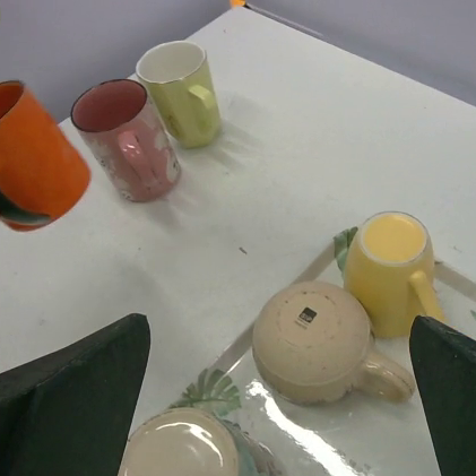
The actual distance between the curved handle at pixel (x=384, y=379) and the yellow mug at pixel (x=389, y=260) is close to 3.6 inches.
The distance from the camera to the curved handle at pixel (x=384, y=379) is 13.2 inches.
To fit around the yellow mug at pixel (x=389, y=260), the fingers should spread 2.9 inches.
